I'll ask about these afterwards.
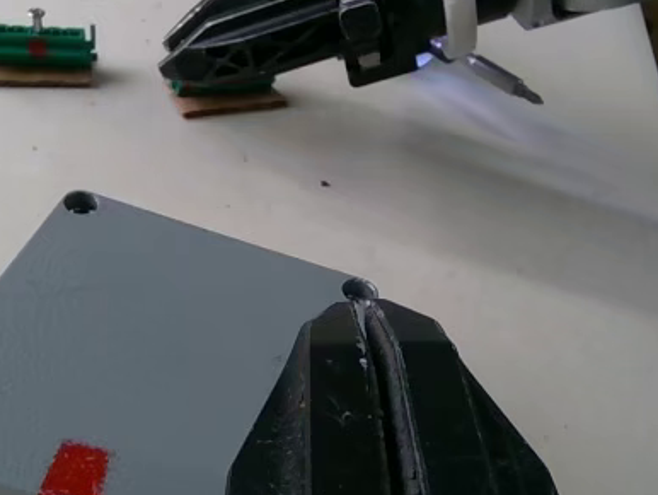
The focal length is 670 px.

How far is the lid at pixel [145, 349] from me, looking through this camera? 12.7 centimetres.
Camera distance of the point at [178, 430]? 11.6 centimetres.
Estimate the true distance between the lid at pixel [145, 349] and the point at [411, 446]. 7.6 centimetres.
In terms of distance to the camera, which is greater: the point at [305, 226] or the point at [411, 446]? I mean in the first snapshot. The point at [305, 226].
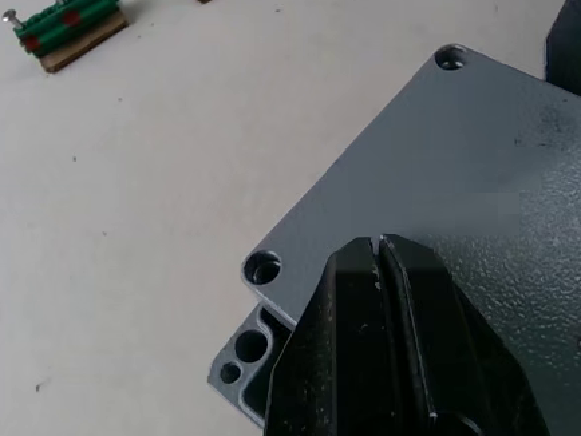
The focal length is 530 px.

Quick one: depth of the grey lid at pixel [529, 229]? 10.2 centimetres.
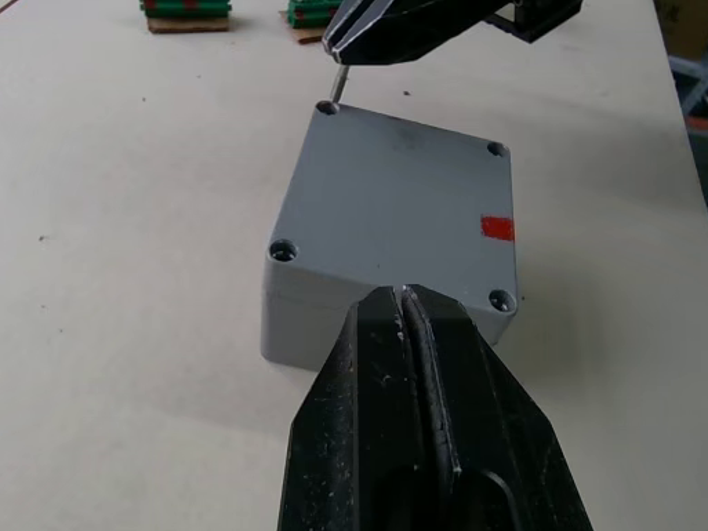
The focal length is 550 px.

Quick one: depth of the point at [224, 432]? 16.9 centimetres.
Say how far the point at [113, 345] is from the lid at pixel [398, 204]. 10.5 centimetres.
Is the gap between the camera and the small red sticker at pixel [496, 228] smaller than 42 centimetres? Yep.
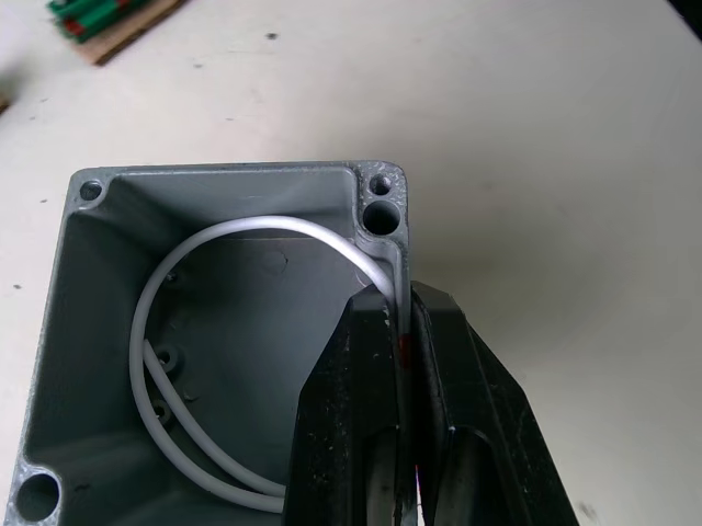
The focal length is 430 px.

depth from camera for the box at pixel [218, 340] 10.8 centimetres.
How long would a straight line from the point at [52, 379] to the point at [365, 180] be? 7.0 centimetres.
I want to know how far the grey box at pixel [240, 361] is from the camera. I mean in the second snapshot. 11.0 centimetres.
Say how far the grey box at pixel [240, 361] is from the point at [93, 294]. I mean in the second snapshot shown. 9.4 centimetres.
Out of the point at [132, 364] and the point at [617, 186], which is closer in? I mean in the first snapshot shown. The point at [132, 364].
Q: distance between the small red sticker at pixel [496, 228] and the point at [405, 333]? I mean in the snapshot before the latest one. 10.2 centimetres.
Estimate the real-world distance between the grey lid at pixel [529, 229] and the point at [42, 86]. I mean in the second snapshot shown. 22.3 centimetres.
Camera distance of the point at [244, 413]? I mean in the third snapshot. 17.4 centimetres.
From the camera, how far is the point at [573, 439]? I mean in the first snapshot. 20.9 centimetres.
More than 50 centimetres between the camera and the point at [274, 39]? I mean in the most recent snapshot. Nope.
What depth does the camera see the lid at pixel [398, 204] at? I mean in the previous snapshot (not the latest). 16.7 centimetres.
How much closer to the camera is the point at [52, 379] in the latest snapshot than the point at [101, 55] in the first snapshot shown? 21.5 centimetres.
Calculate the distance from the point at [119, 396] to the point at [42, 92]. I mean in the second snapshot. 14.8 centimetres.
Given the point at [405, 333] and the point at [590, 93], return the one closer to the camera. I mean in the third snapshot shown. The point at [405, 333].
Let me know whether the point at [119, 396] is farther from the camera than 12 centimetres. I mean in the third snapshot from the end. Yep.
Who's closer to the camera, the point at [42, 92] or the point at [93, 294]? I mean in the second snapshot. The point at [93, 294].
